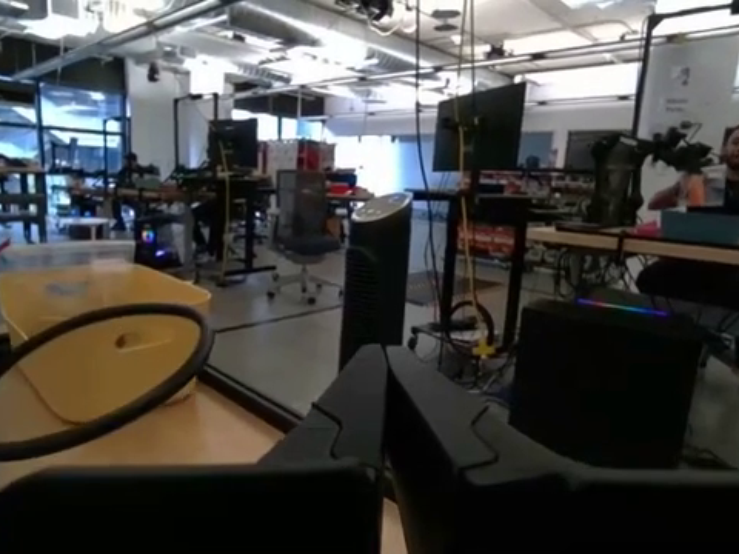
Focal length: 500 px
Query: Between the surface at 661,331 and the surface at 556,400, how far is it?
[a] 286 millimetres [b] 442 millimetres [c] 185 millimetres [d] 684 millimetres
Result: b
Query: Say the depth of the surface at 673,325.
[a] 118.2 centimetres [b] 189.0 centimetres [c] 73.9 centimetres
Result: b
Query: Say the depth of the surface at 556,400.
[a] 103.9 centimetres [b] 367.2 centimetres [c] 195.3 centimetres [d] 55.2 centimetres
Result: c
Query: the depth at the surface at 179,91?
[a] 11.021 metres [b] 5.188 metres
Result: b
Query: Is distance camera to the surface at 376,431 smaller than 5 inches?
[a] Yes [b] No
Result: a
